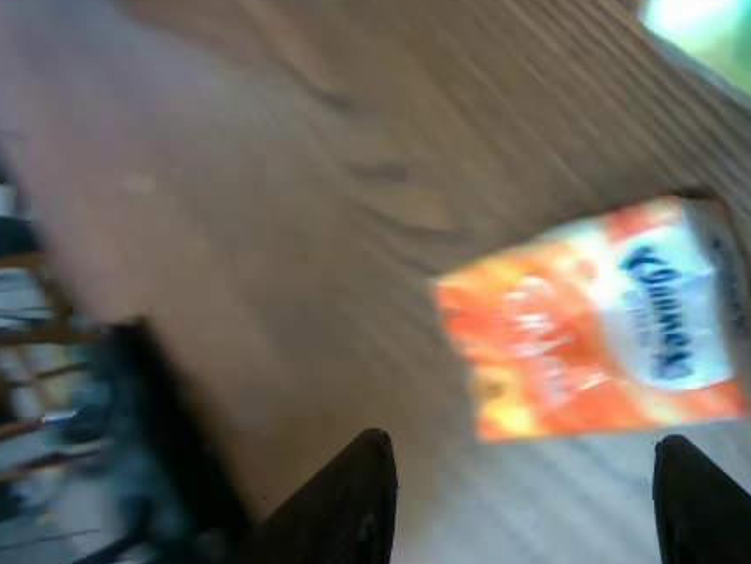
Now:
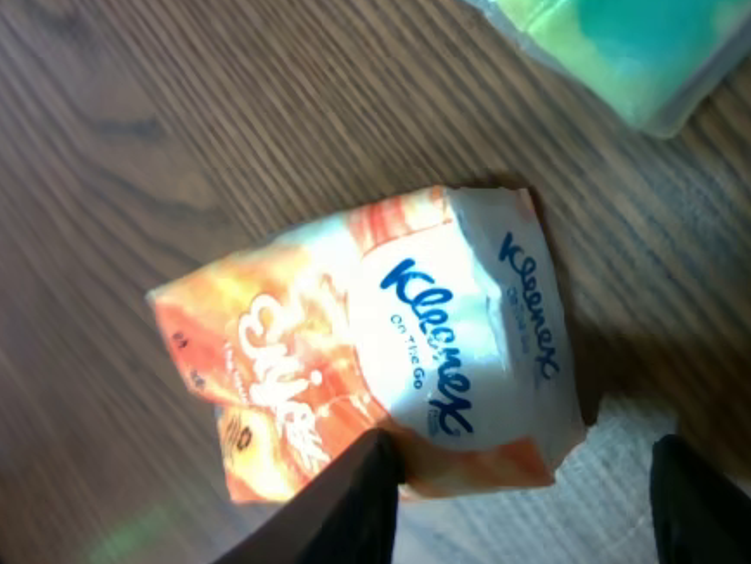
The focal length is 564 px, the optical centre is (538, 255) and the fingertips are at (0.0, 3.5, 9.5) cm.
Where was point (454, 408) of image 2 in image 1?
[674, 359]
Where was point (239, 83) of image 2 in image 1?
[476, 136]
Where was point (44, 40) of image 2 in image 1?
[319, 113]
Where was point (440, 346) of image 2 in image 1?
[665, 313]
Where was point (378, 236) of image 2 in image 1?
[623, 231]
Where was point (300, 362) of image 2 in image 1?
[553, 325]
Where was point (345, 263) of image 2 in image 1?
[595, 251]
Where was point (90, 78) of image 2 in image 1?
[353, 138]
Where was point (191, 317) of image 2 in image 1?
[467, 295]
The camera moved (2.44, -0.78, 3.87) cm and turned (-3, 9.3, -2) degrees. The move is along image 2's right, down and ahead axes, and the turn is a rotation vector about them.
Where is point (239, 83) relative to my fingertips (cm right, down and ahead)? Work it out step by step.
Same point in image 1: (476, 136)
Lens distortion: small
Without the rotation = (476, 136) rotated by (3, -9.3, 2) degrees = (384, 97)
Parallax in x = 384 - 239 = 145 px
Pixels from centre = 384 - 538 = -154 px
Depth = (focal length * move right - pixels from centre * move ahead) / parallax = (564 * 2.44 - (-154) * 3.87) / 145 = (1376.16 - (-595.98)) / 145 = 1972.14 / 145 = 13.6 cm
Right of the camera = (x - centre x) * depth / focal length = (239 - 538) * 13.6 / 564 = -7.2 cm
Down from the camera = (y - centre y) * depth / focal length = (83 - 255) * 13.6 / 564 = -4.1 cm
From the fingertips = (right, down, depth) - fingertips = (-7.2, -4.1, 13.6) - (0.0, 3.5, 9.5) = (-7.2, -7.6, 4.1) cm
Would the fingertips close on that exact spot? no
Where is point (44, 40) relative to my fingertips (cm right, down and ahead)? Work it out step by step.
Same point in image 1: (319, 113)
Lens distortion: small
Without the rotation = (319, 113) rotated by (3, -9.3, 2) degrees = (207, 58)
Parallax in x = 207 - 44 = 163 px
Pixels from centre = 207 - 538 = -331 px
Depth = (focal length * move right - pixels from centre * move ahead) / parallax = (564 * 2.44 - (-331) * 3.87) / 163 = (1376.16 - (-1280.97)) / 163 = 2657.13 / 163 = 16.3 cm
Right of the camera ~ -14.5 cm
Down from the camera ~ -6.3 cm
From the fingertips = (right, down, depth) - fingertips = (-14.5, -6.3, 16.3) - (0.0, 3.5, 9.5) = (-14.5, -9.8, 6.8) cm
Would the fingertips close on that exact spot? no
